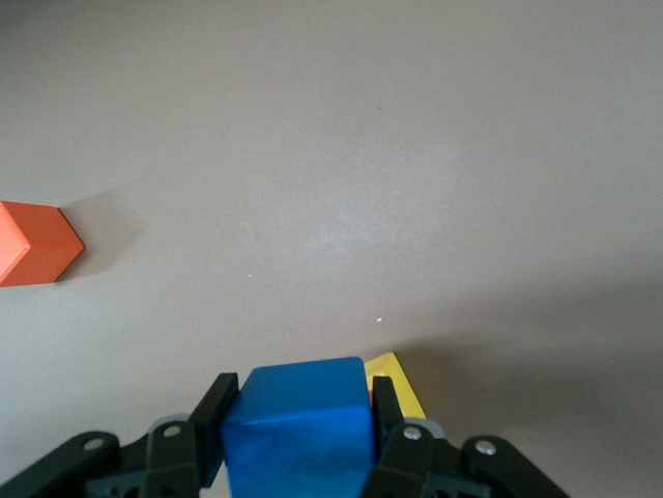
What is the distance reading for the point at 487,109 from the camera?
0.26 m

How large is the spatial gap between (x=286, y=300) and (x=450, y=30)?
21.6 centimetres

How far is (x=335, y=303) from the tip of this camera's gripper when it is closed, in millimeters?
124

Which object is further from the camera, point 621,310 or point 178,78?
point 178,78

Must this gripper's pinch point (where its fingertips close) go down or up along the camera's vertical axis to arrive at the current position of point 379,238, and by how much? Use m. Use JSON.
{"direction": "up", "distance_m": 0.068}

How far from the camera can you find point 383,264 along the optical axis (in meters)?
0.28

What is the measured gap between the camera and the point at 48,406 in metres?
0.36

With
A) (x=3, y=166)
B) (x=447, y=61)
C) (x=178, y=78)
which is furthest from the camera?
(x=3, y=166)

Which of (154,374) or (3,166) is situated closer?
(154,374)

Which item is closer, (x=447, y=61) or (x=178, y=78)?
(x=447, y=61)

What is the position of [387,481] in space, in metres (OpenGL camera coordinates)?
(0.012, -0.051, -0.088)

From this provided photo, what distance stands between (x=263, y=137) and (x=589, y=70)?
0.22 metres

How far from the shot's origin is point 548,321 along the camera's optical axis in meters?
0.25

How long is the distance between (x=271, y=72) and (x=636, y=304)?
287mm

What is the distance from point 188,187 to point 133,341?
5.40 inches

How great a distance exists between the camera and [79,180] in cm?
34.8

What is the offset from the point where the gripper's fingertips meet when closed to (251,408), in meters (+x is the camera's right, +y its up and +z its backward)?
(-0.017, 0.007, 0.031)

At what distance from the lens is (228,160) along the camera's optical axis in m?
0.31

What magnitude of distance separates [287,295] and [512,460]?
210mm

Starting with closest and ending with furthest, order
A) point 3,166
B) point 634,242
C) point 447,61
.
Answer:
1. point 634,242
2. point 447,61
3. point 3,166

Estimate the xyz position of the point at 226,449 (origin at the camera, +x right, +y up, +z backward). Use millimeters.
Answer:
(-34, -63, -127)

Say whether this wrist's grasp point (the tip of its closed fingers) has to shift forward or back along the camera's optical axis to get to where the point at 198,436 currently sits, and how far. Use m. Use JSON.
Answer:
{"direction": "back", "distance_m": 0.045}

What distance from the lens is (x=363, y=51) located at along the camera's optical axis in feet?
0.92

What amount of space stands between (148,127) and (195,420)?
0.28 meters

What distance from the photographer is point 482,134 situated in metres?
0.26

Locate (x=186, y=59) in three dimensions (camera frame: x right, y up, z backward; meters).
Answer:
(-0.118, 0.153, -0.319)

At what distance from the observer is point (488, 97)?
0.845ft
